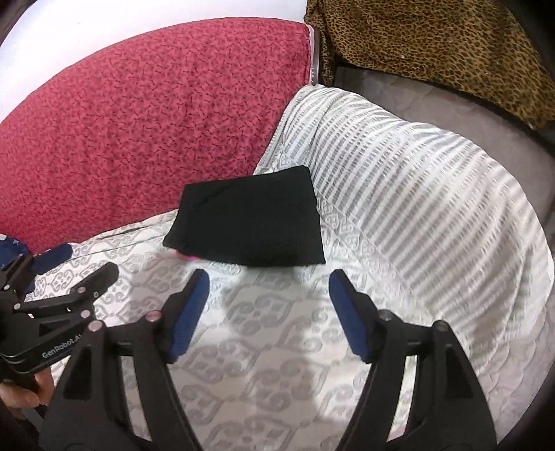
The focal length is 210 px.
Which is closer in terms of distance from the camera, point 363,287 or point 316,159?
point 363,287

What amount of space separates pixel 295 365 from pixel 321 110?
1.533ft

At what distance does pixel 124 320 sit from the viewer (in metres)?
0.29

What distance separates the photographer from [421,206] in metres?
0.26

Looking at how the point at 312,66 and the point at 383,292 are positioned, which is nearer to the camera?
the point at 383,292

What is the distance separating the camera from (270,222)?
396 mm

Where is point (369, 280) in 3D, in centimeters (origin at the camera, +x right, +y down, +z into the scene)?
(16.7, 9.5, 32.4)

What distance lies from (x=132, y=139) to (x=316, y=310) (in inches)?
19.03

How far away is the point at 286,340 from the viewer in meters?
0.26

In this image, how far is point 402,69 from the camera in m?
0.35

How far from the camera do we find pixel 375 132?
0.32 meters

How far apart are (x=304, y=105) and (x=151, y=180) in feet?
1.28

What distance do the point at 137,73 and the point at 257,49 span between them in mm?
277

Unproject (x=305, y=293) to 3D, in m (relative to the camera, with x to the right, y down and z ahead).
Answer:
(0.054, 0.108, 0.320)

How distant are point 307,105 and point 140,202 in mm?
452

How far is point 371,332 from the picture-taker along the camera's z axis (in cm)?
7.2

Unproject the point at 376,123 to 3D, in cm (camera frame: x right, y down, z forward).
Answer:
(18.5, -17.7, 31.1)

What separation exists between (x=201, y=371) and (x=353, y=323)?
24.6cm

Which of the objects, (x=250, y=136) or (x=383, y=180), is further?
(x=250, y=136)

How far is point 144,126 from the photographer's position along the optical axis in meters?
0.36

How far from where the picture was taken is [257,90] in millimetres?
418
